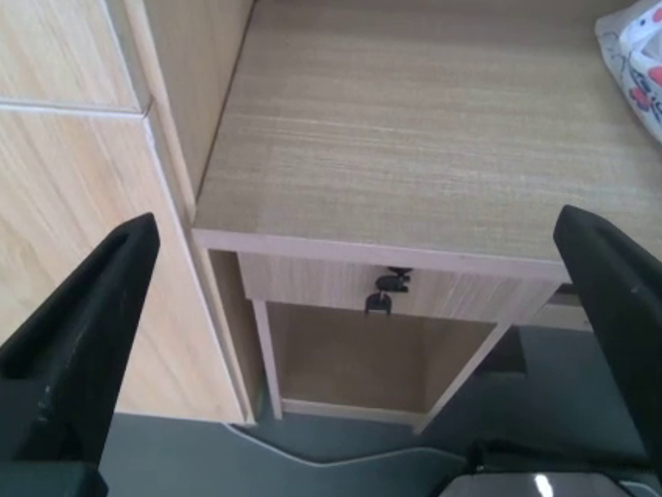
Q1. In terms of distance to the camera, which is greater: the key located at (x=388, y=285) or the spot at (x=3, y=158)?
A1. The key located at (x=388, y=285).

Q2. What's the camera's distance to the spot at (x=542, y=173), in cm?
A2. ~45.6 cm.

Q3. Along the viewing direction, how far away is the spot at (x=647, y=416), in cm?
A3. ~9.9 cm.

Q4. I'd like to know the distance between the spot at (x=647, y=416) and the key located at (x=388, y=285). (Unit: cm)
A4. ~34.7 cm.

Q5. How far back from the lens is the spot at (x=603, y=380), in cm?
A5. ~112.1 cm.

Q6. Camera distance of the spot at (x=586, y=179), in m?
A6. ~0.457 m.

